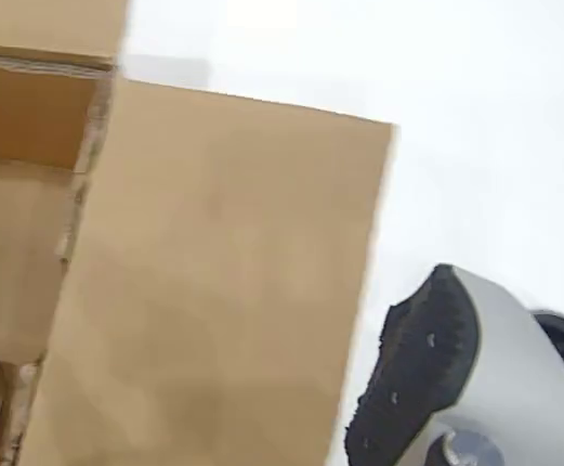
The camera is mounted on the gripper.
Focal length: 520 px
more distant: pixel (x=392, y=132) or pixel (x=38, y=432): pixel (x=392, y=132)
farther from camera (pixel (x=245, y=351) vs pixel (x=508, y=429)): pixel (x=245, y=351)
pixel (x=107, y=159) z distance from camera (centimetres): 21.9
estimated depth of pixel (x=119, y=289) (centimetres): 20.8
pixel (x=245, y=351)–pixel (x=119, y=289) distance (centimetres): 5.8
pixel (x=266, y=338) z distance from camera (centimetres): 21.1
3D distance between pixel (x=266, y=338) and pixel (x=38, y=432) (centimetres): 10.3
